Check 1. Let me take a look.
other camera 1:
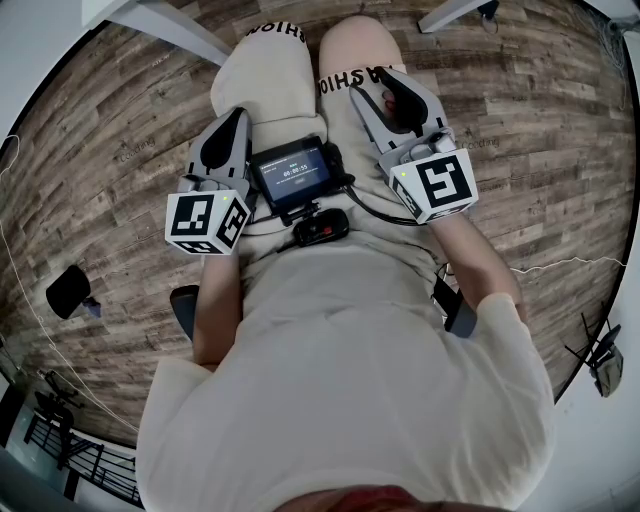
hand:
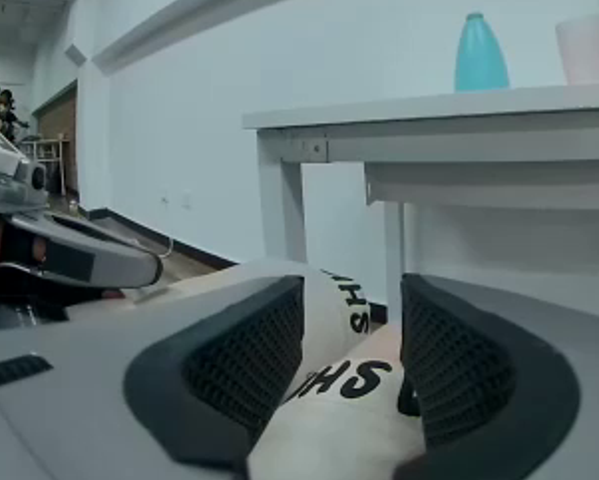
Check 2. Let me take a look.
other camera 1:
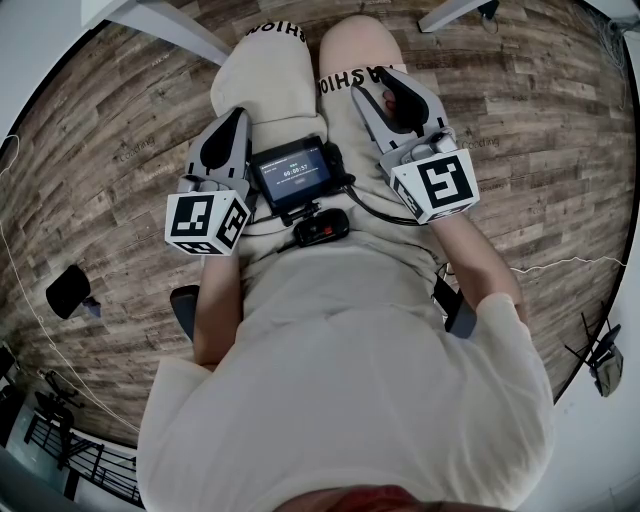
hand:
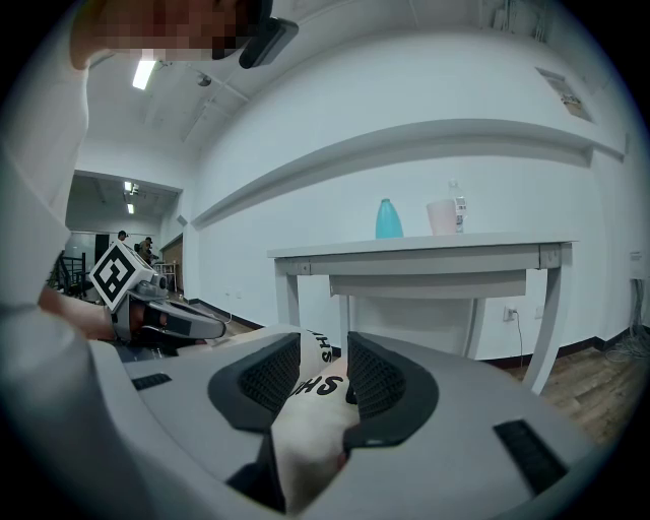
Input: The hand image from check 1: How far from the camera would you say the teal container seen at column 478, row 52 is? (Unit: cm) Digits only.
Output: 31.3
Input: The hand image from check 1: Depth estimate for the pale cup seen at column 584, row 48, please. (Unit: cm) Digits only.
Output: 22.0
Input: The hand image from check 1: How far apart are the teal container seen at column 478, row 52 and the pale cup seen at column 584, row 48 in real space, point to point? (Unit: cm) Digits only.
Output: 14.7
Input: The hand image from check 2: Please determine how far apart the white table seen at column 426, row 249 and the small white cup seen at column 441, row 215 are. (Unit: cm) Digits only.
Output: 15.5
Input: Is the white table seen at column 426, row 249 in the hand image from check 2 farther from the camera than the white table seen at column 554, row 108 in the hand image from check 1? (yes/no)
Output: yes
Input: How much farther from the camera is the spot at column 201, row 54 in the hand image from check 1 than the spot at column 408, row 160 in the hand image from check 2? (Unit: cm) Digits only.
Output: 63.5
